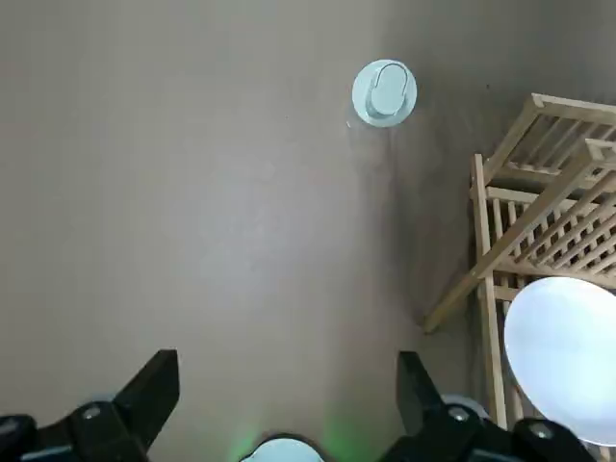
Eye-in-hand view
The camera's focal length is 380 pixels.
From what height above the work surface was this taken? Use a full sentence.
The camera is 60 cm above the work surface.
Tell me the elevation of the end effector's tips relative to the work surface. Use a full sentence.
The tool tip's height over the work surface is 46 cm.
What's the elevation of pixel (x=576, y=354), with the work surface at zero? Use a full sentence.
Measured up from the work surface, pixel (x=576, y=354) is at 20 cm.
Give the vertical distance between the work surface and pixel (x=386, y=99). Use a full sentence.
Pixel (x=386, y=99) is 25 cm above the work surface.
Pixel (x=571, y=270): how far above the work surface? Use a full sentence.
Relative to the work surface, the height of pixel (x=571, y=270) is 15 cm.
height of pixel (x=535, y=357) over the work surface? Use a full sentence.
Measured up from the work surface, pixel (x=535, y=357) is at 21 cm.
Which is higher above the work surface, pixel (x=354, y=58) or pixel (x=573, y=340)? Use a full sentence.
Of pixel (x=354, y=58) and pixel (x=573, y=340), pixel (x=573, y=340) is higher.
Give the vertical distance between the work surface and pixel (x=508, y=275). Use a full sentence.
Pixel (x=508, y=275) is 13 cm above the work surface.
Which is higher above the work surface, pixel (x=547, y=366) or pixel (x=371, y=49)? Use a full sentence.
Of pixel (x=547, y=366) and pixel (x=371, y=49), pixel (x=547, y=366) is higher.
